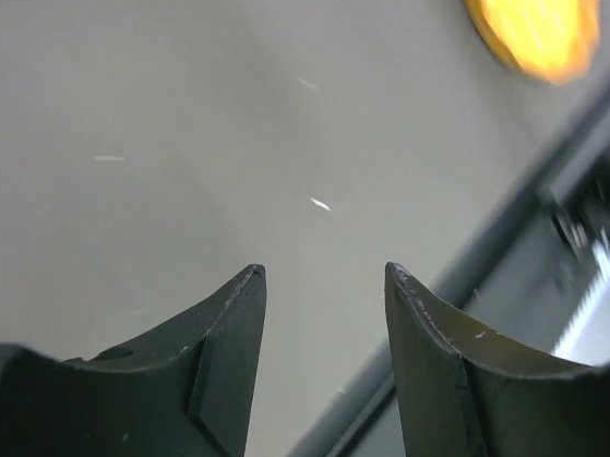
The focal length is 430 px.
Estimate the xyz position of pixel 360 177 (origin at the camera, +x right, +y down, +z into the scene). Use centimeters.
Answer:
(4.3, -4.0, 33.0)

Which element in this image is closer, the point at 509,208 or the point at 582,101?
the point at 509,208

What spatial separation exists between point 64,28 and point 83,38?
10 millimetres

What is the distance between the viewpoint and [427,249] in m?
0.36

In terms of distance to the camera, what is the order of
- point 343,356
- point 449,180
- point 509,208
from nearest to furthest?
point 343,356
point 449,180
point 509,208

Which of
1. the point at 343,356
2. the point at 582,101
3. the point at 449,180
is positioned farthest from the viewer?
the point at 582,101

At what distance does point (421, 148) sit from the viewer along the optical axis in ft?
1.18

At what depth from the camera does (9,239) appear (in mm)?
229

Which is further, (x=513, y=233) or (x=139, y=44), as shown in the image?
(x=513, y=233)

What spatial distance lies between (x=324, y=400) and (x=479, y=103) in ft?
0.98

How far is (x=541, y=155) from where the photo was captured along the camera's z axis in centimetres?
43.2

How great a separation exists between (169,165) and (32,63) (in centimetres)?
8.9

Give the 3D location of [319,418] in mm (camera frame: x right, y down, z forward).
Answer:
(10, 136, 306)

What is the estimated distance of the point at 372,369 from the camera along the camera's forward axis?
1.077ft

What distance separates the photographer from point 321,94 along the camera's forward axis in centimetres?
31.7

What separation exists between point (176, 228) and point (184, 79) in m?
0.10

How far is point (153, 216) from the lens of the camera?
261 mm

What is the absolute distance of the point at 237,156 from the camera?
0.939ft

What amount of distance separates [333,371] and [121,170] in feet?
0.65

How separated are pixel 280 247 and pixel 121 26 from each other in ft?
0.56

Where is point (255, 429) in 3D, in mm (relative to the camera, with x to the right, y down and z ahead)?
(-32, 133, 285)

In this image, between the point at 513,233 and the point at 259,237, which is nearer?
the point at 259,237

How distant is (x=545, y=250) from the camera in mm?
422
